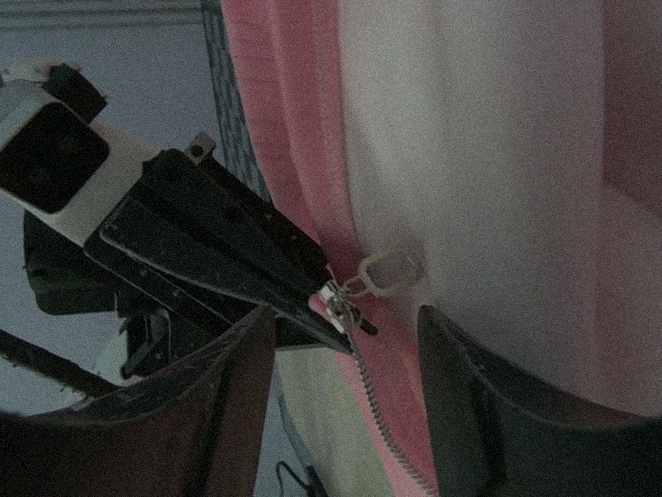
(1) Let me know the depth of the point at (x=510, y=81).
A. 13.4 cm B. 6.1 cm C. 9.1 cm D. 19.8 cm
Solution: C
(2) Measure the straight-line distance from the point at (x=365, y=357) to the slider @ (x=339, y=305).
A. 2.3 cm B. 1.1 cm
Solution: A
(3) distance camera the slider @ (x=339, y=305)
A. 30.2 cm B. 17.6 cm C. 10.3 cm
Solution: B
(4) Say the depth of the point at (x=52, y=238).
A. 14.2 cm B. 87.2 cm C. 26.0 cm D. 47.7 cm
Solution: C
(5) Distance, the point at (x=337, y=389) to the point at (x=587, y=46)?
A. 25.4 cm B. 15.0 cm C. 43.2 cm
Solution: C
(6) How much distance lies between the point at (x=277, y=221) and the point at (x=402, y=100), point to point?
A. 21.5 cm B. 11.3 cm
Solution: B
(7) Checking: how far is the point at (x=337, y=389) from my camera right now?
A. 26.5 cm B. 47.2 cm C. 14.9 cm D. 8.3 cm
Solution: B
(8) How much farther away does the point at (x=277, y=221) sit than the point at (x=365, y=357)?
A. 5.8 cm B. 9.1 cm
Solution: A
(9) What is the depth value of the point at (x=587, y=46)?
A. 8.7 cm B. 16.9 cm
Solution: A
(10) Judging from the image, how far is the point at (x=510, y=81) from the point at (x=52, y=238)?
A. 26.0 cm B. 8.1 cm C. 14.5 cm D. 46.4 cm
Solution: A
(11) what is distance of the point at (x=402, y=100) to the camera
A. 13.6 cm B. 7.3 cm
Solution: A
